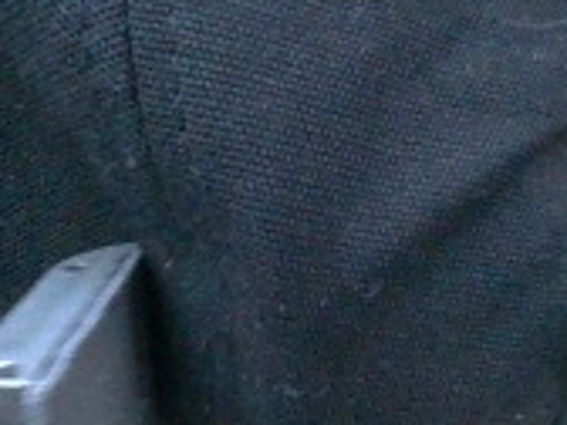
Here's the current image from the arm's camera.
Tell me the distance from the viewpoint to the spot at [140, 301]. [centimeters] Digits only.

8.8

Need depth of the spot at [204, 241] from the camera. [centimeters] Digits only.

10.2

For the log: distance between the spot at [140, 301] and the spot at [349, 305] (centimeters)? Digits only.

3.3

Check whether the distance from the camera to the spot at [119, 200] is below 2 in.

no

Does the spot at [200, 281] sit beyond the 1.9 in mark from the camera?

yes

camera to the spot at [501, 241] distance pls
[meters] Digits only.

0.113

